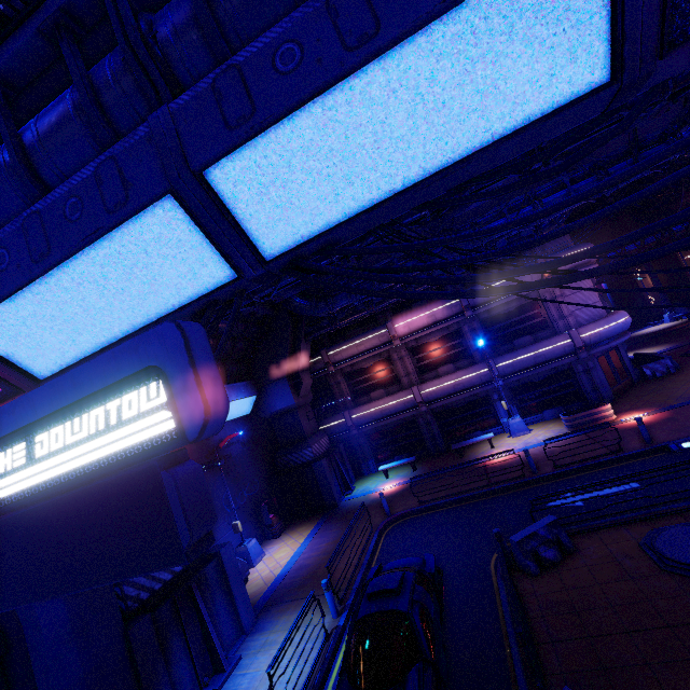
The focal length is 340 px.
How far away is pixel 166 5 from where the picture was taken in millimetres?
4512

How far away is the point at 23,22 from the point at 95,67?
1.01m

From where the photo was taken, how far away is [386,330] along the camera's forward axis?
23.3 meters

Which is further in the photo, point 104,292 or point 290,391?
point 290,391

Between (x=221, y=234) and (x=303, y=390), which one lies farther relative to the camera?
(x=303, y=390)

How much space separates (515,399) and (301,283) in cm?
1553

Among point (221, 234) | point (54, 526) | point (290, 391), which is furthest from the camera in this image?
point (290, 391)

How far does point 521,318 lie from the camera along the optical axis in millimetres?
22031

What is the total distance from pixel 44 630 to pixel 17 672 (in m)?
1.98

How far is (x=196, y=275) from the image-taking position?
16.7ft

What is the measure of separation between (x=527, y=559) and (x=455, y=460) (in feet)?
37.3

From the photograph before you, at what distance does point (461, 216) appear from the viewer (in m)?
18.7

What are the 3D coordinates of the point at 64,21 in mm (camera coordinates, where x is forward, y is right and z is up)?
(4629, -3768, 4347)

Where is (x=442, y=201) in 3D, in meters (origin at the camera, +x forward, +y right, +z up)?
(5.27, 1.49, 2.20)

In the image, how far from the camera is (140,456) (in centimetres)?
259

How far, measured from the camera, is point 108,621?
7.86 meters

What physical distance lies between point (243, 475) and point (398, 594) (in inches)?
541

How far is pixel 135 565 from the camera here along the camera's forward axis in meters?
2.54

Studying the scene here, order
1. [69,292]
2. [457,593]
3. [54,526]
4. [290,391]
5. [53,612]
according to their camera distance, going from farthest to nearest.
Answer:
[290,391]
[457,593]
[53,612]
[69,292]
[54,526]

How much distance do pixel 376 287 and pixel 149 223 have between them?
12.7m

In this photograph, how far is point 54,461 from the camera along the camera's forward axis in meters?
2.88

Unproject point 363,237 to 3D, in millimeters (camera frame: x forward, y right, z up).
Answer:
(8531, 467, 2653)

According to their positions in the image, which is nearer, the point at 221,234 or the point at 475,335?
the point at 221,234
